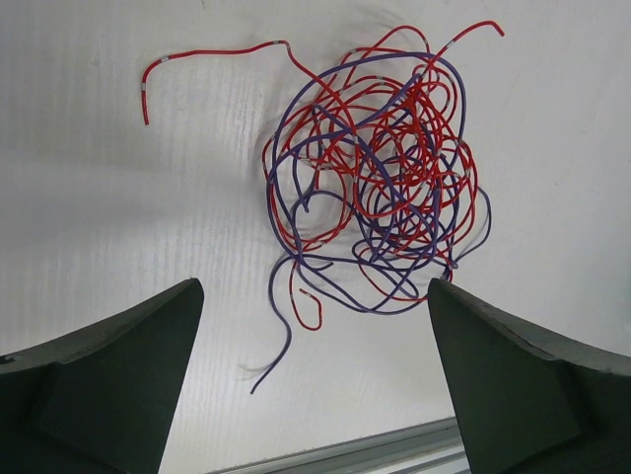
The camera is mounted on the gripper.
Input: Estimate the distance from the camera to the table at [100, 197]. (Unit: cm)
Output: 17.0 cm
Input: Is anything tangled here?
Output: Yes, there is a tangle of thin wires or cords.
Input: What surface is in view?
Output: A plain, pale white or grey surface
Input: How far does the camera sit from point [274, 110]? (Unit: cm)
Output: 18.6 cm
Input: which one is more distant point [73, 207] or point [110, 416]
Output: point [73, 207]
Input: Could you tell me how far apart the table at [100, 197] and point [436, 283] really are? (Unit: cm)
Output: 14.5 cm
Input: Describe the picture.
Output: A messy tangle of red and bluish-purple wires or cords lies on a pale surface, with two dark gripper fingers at the bottom of the view.
